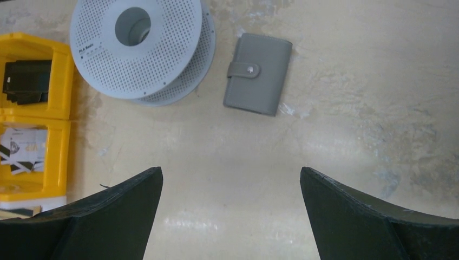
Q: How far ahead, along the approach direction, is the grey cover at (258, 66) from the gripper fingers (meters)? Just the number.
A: 0.201
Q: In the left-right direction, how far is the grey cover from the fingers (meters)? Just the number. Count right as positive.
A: +0.036
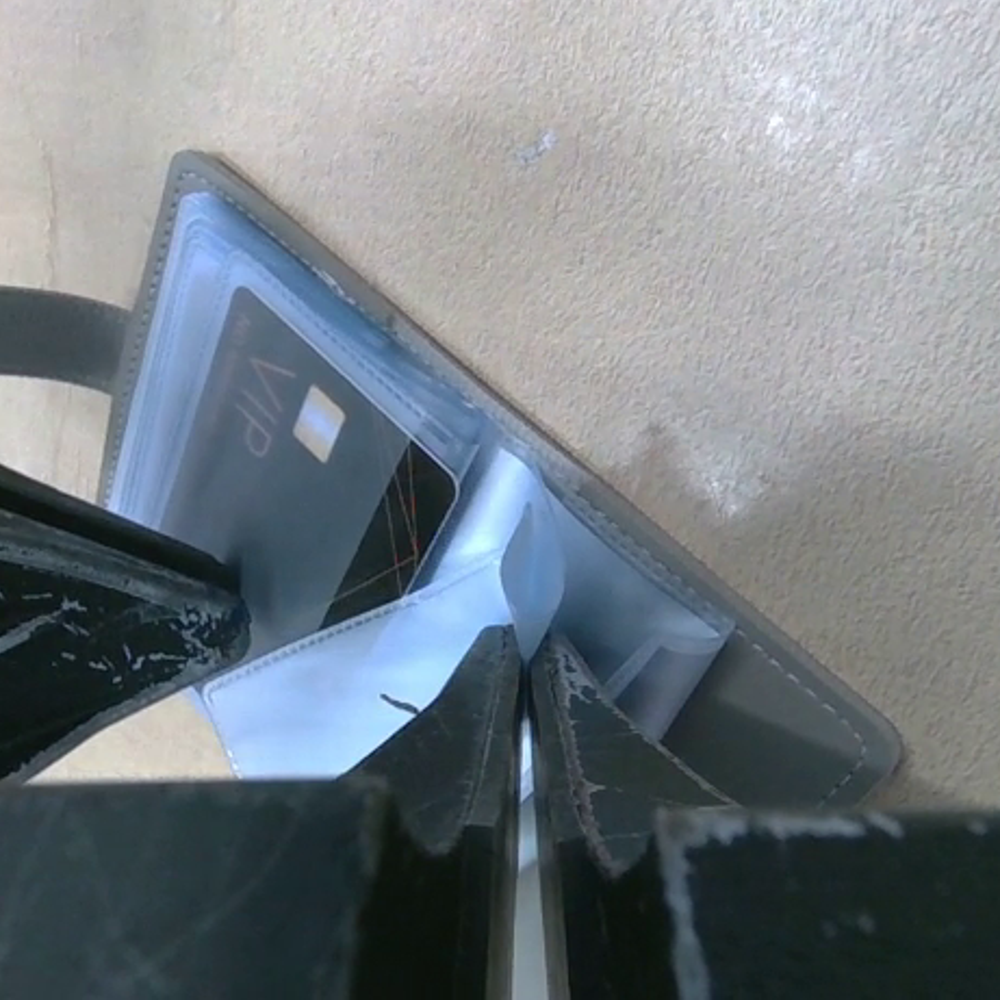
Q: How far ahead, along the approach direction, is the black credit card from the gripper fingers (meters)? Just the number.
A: 0.032
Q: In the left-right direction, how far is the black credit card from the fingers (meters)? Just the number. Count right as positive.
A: -0.039
